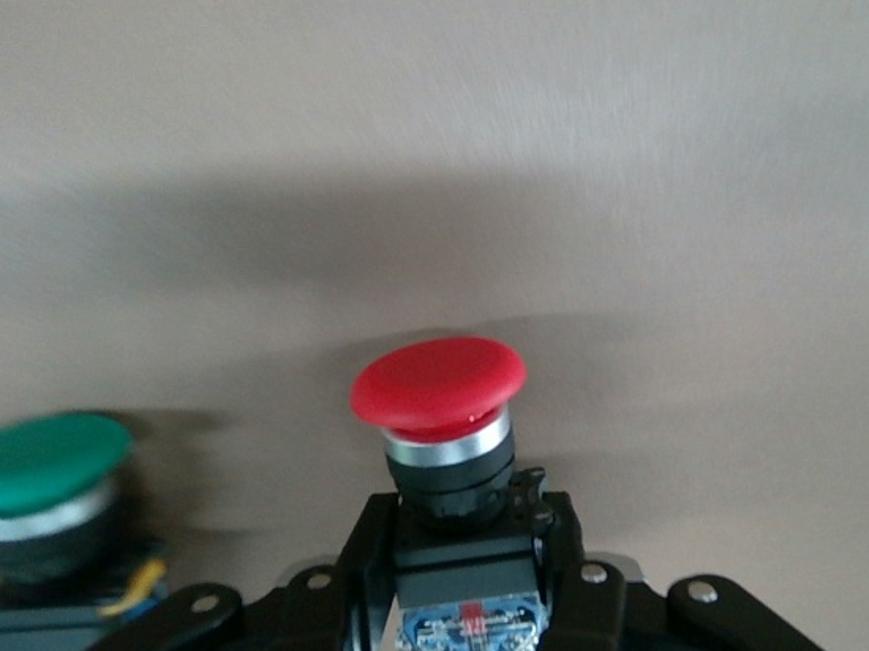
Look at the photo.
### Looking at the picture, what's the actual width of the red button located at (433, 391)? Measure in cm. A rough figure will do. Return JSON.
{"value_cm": 4}

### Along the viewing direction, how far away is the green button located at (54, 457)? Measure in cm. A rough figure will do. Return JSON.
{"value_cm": 15}

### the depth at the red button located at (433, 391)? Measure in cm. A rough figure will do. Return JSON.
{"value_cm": 14}

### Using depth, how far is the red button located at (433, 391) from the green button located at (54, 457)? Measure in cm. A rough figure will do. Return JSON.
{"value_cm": 10}

